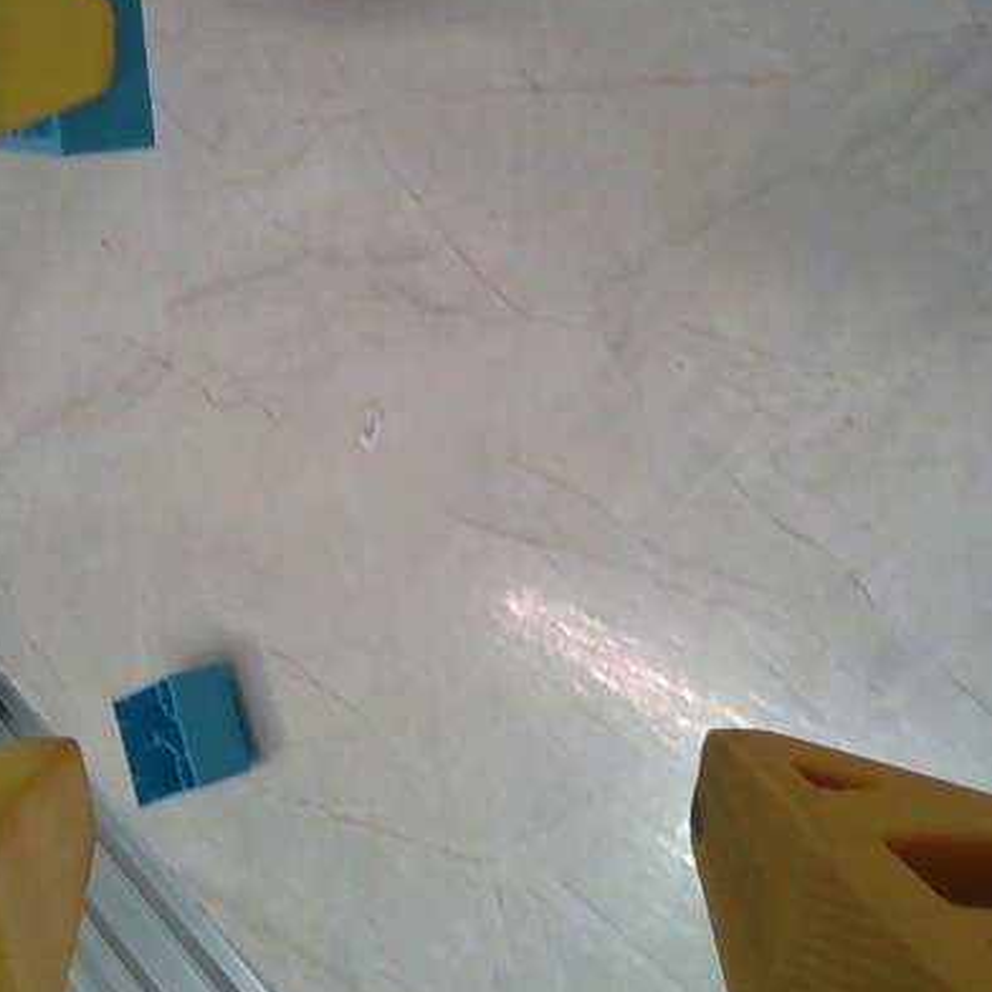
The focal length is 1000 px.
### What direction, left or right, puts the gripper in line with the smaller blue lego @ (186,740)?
left

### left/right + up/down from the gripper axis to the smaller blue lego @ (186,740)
2.1 inches to the left, then 5.0 inches down

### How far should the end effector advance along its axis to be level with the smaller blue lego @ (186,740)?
approximately 5.4 inches

